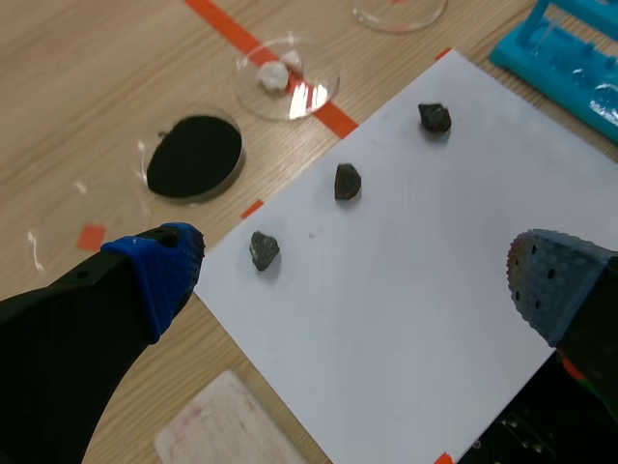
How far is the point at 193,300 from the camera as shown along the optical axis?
0.869 ft

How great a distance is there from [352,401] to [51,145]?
31.3 cm

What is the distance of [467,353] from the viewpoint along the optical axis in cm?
24.4

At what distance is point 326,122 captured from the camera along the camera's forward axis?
310 mm

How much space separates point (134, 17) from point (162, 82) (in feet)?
0.29

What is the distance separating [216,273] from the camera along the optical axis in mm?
271

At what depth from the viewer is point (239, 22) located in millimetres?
352

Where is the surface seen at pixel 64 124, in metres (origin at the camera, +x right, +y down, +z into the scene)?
(-0.213, -0.098, 0.322)

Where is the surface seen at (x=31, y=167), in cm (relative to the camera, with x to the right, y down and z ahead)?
(-23.1, -5.9, 30.8)

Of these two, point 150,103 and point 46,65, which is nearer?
point 150,103

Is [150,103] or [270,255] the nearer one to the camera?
[270,255]

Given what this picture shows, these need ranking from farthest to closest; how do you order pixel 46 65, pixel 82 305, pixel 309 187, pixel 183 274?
pixel 46 65
pixel 309 187
pixel 183 274
pixel 82 305

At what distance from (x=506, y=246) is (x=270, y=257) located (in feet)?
0.54

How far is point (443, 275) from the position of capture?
0.26 m

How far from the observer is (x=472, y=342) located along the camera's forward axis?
246 millimetres

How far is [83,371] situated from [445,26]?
380 millimetres

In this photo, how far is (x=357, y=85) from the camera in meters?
0.32

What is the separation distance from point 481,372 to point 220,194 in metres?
0.22

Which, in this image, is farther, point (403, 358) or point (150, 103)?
point (150, 103)

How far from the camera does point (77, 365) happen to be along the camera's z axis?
0.230 feet

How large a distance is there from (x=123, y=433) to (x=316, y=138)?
0.25m

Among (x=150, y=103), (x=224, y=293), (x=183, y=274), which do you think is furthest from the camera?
(x=150, y=103)

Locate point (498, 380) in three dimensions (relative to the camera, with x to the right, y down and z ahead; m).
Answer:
(0.117, 0.089, 0.237)
